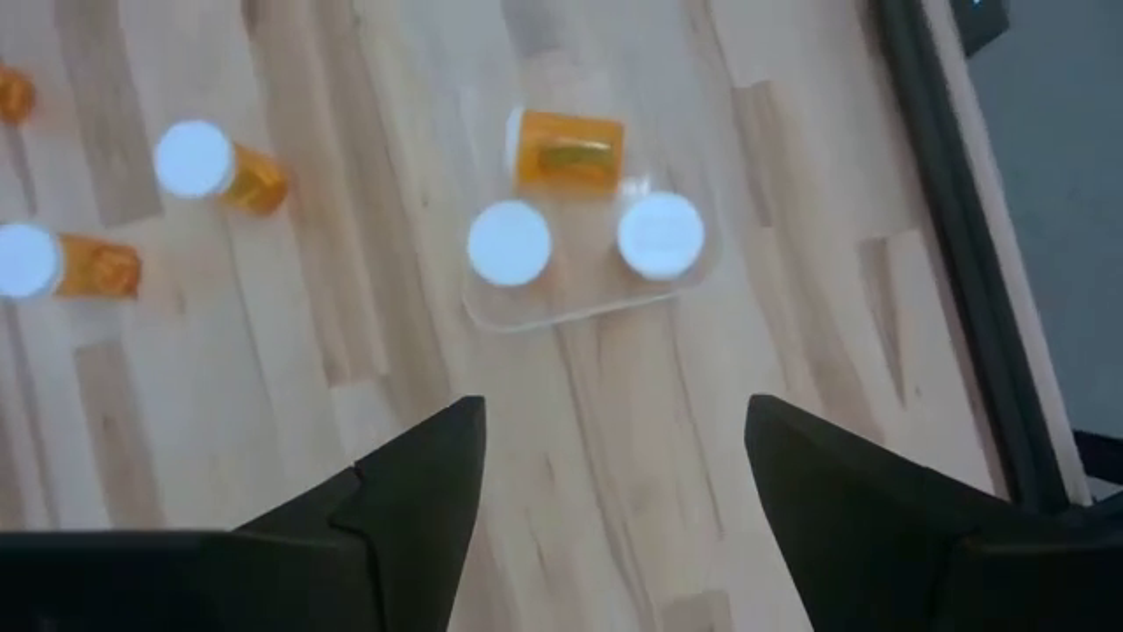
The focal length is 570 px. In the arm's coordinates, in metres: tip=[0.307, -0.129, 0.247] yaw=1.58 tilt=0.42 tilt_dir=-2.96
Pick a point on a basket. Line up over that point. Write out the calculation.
Basket: at (527, 315)
Where the gripper would land: (611, 368)
Error right in the picture ≈ -0.055 m
Error up in the picture ≈ 0.034 m
Picture right, in the arm's axes = (cos(yaw), sin(yaw)) = (cos(1.58), sin(1.58)) = (-0.009, 1.000)
Picture up, in the arm's axes = (-sin(yaw), cos(yaw)) = (-1.000, -0.009)
Move = error right × picture right + error up × picture up = -0.055 × (-0.009, 1.000) + 0.034 × (-1.000, -0.009) = (-0.034, -0.055) m
New position = tip + move = (0.307, -0.129) + (-0.034, -0.055) = (0.273, -0.184) m
Length of the move = √((-0.034)² + (-0.055)²) = 0.065 m
Lined up before moving (within 0.02 m)? 0.065 ≥ 0.02, so no
